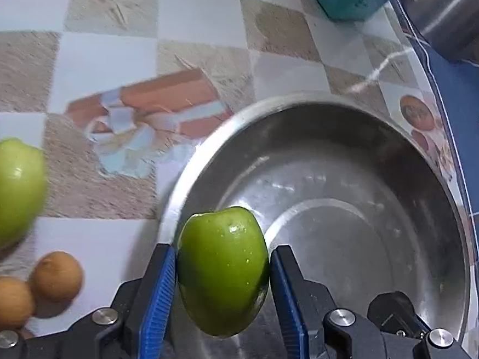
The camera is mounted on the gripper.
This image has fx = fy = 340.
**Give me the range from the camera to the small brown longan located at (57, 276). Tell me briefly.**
About 132 mm.

